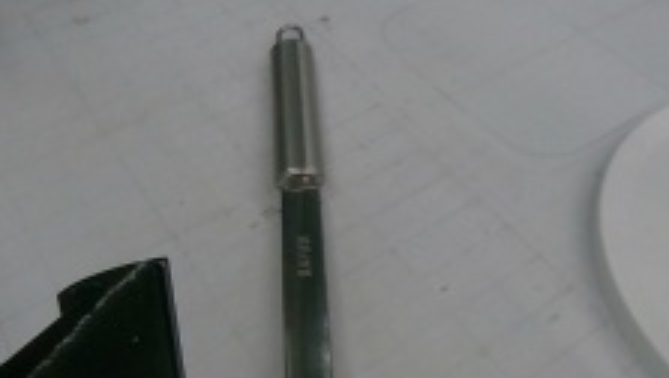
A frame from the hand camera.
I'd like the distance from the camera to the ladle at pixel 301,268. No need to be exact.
25 centimetres from the camera.
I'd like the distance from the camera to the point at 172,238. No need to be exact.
28 centimetres from the camera.
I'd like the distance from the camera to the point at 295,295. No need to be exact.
24 centimetres from the camera.
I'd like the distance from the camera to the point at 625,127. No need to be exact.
31 centimetres from the camera.
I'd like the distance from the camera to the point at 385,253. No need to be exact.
27 centimetres from the camera.
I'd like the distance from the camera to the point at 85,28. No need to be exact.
39 centimetres from the camera.
